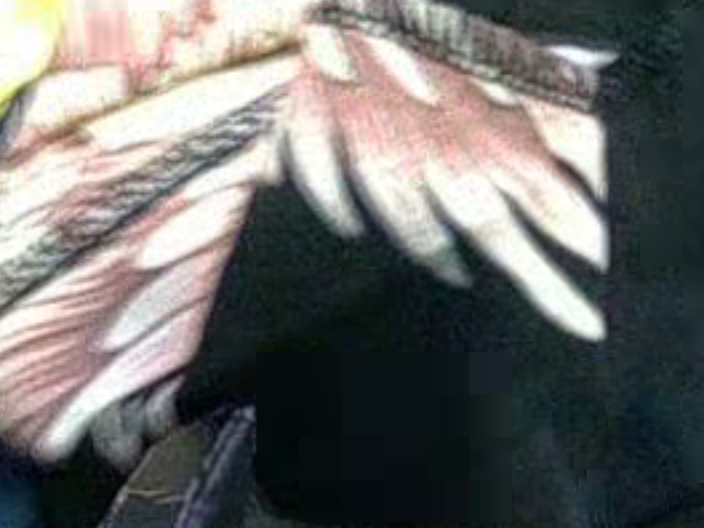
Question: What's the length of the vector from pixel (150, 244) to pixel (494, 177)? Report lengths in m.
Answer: 0.044

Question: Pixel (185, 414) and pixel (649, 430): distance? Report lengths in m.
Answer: 0.059

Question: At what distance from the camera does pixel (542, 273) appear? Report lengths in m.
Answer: 0.134

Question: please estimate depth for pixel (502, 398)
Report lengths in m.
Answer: 0.134

